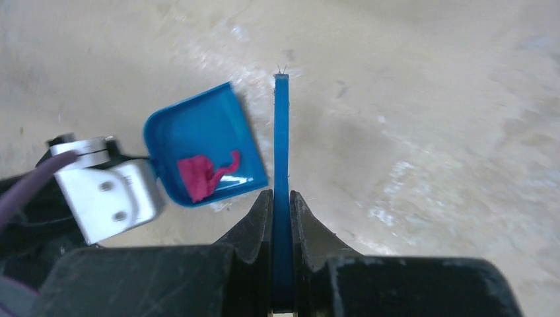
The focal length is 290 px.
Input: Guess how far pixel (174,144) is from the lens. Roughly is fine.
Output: 339 millimetres
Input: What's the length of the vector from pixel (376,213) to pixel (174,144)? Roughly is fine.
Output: 249 millimetres
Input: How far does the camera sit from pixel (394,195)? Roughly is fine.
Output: 323 millimetres
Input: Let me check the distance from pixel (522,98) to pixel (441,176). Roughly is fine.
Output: 109 millimetres
